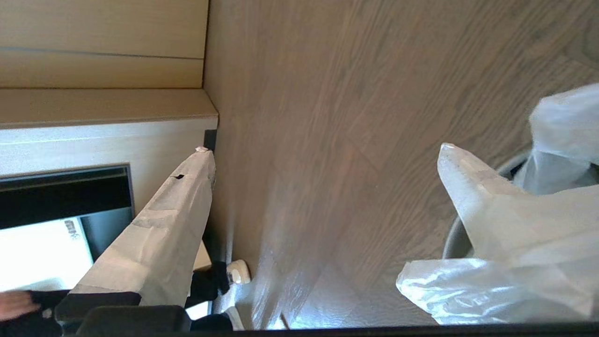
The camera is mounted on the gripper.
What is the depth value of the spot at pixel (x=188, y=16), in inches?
The depth is 50.7 in.

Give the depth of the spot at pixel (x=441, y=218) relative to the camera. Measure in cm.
Roughly 52.2 cm from the viewpoint.

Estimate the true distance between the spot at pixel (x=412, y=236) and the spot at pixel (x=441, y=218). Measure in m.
About 0.077 m, straight-line.

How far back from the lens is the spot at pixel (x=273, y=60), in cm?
Roughly 93.5 cm.

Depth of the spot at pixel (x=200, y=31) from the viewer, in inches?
Close to 53.4 in.

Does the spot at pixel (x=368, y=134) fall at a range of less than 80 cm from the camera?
yes

